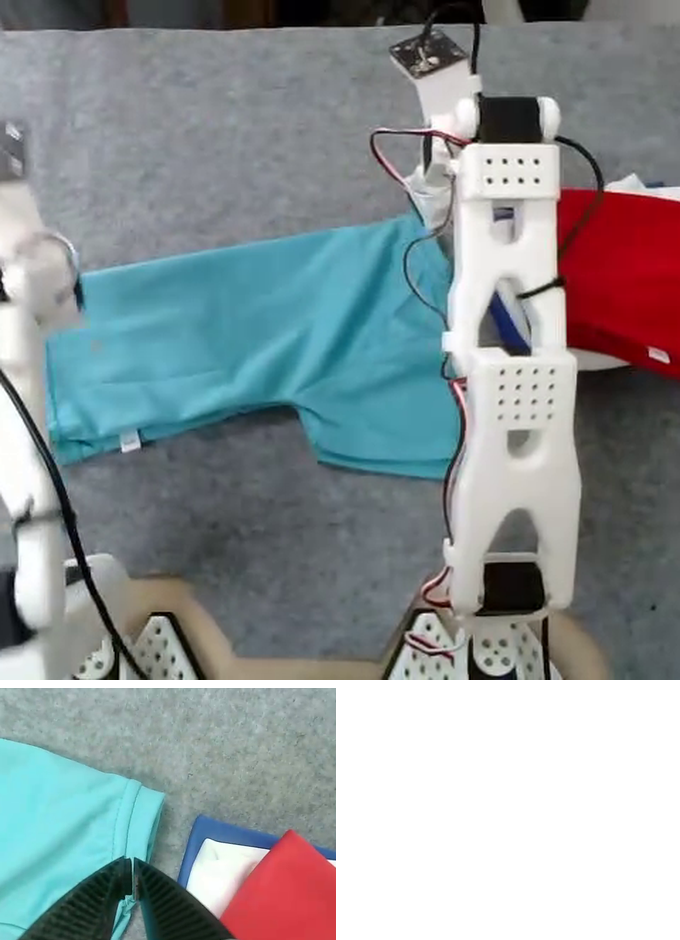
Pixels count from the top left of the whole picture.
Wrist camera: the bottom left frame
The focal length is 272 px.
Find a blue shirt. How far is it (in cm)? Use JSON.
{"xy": [197, 839], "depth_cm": 17.9}
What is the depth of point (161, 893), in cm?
10.6
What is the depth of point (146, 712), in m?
0.17
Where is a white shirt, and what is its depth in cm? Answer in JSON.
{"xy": [217, 869], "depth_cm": 16.3}
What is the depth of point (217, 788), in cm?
18.1
